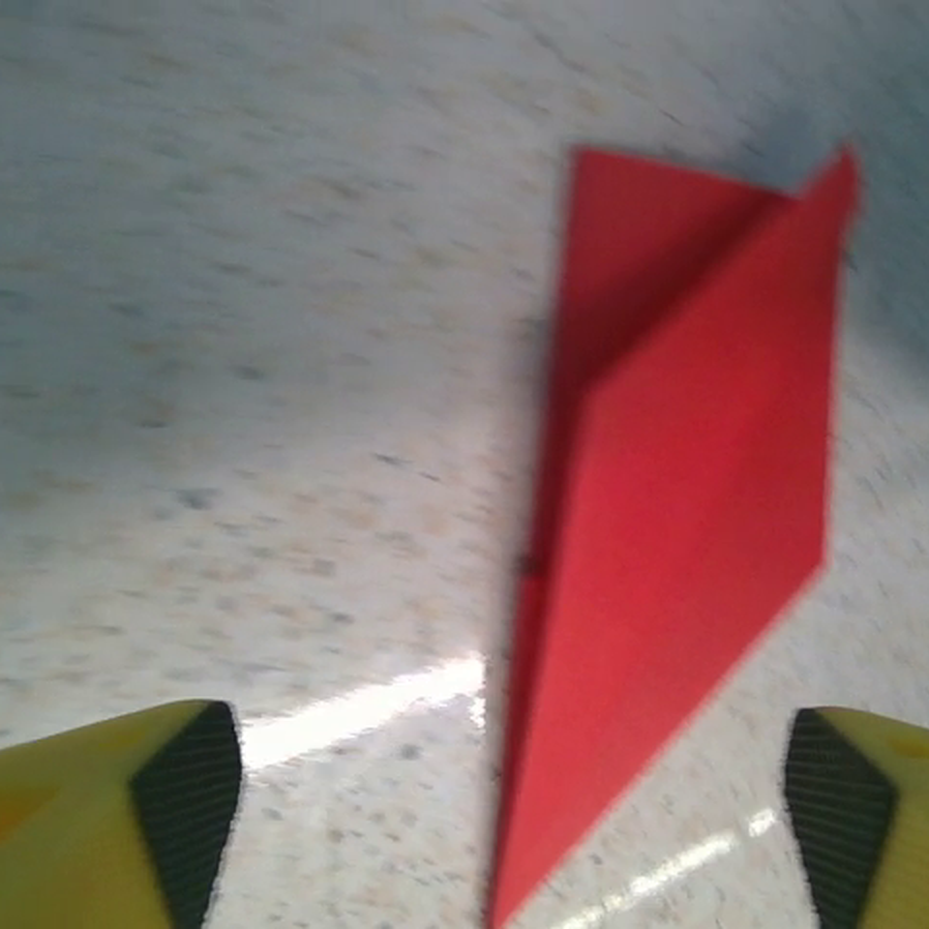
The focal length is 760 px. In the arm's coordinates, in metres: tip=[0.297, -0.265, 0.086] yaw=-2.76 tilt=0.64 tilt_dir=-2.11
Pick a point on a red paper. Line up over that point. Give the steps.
Red paper: at (684, 473)
Going straight down, the gripper lands at: (334, 596)
Gap right in the picture ≈ 0.082 m
Gap up in the picture ≈ 0.023 m
Picture right, in the arm's axes = (cos(yaw), sin(yaw)) = (cos(-2.76), sin(-2.76)) = (-0.928, -0.372)
Picture up, in the arm's axes = (-sin(yaw), cos(yaw)) = (0.372, -0.928)
Move = gap right · picture right + gap up · picture up = 0.082 · (-0.928, -0.372) + 0.023 · (0.372, -0.928) = (-0.068, -0.052) m
Target = tip + move = (0.297, -0.265) + (-0.068, -0.052) = (0.229, -0.317) m
Distance to move = √((-0.068)² + (-0.052)²) = 0.086 m
Already lined up (within 0.02 m)? 0.086 ≥ 0.02, so no
